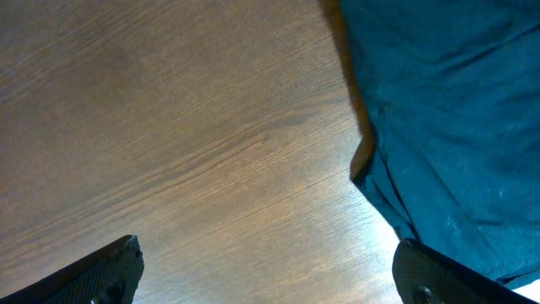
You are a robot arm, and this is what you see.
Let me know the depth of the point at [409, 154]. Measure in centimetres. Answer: Around 29.5 centimetres
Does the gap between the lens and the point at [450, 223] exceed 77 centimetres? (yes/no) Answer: No
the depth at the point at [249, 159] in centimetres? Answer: Around 32.2 centimetres
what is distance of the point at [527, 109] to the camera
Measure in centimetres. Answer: Around 27.9 centimetres
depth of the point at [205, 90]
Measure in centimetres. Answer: Around 30.9 centimetres
